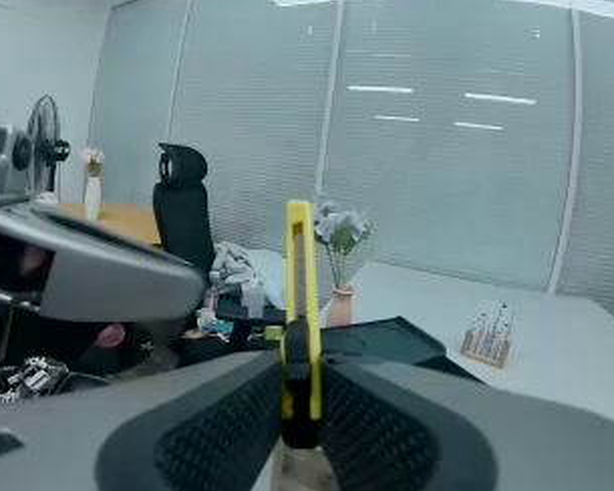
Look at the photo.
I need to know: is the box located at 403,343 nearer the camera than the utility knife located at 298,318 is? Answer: no
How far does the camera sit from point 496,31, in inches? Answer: 39.7
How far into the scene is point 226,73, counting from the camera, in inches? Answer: 62.4
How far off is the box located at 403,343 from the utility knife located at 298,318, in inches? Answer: 20.0
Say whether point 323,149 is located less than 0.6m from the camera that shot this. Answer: no
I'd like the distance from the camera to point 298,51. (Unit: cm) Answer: 138.3
